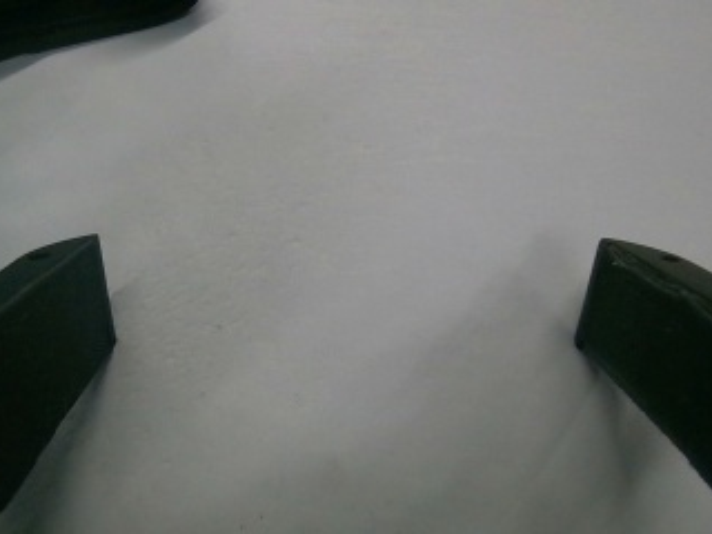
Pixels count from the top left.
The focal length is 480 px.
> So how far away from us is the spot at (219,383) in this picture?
3.6 inches
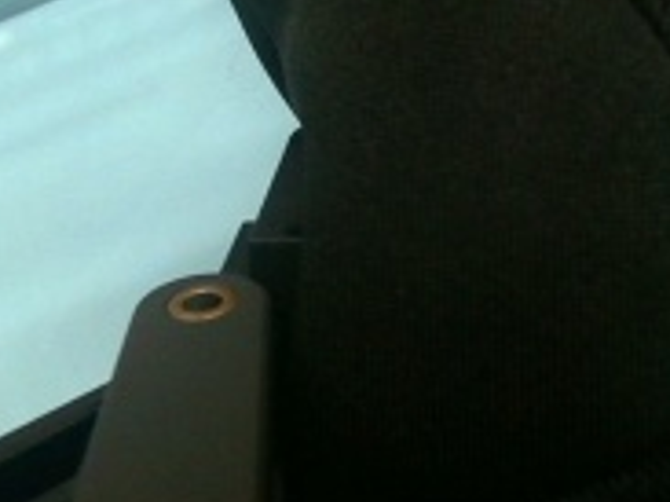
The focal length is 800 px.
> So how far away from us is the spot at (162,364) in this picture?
2.8 inches
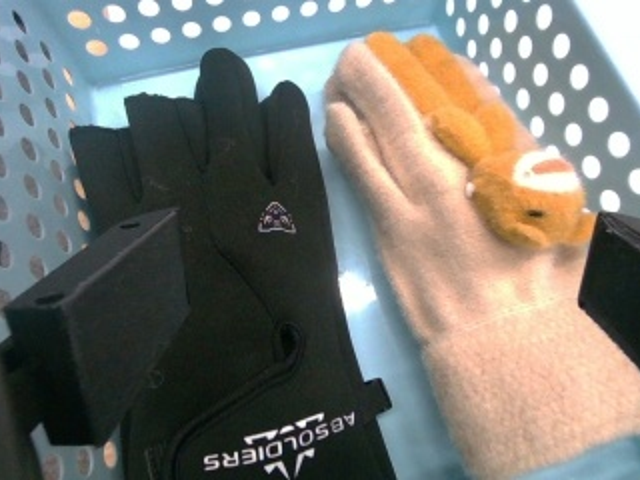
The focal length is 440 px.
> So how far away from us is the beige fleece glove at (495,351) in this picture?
5.7 inches
